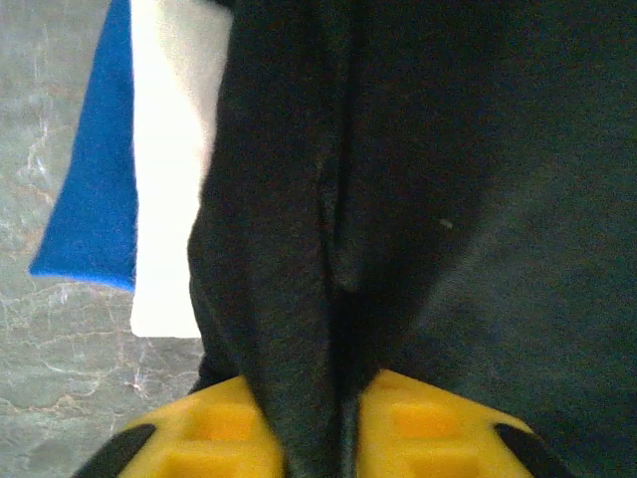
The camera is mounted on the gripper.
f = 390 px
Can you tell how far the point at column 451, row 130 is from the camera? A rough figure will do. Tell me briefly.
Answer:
I'd say 4 in.
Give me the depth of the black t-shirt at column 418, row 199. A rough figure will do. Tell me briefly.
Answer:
I'd estimate 4 in.
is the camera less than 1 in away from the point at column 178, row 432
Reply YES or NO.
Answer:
NO
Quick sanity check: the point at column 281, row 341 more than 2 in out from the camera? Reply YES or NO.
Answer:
YES
